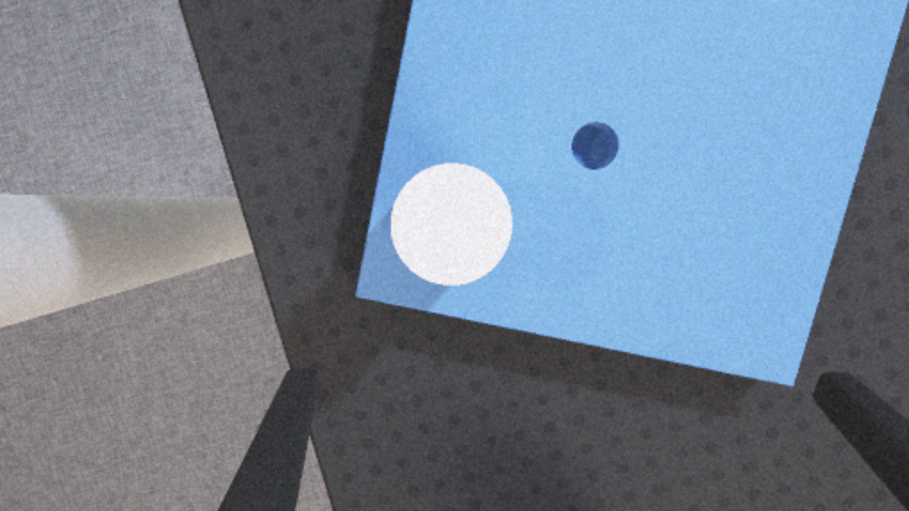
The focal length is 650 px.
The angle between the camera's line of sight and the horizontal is 85 degrees.
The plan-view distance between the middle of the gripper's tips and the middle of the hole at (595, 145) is 6.9 cm.
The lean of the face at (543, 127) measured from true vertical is 90 degrees.
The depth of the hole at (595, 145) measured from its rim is 1.3 cm.
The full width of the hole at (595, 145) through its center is 1.8 cm.
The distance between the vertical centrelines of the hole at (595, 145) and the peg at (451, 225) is 6.5 cm.
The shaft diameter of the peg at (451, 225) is 3.9 cm.
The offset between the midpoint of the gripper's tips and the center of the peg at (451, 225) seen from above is 3.5 cm.
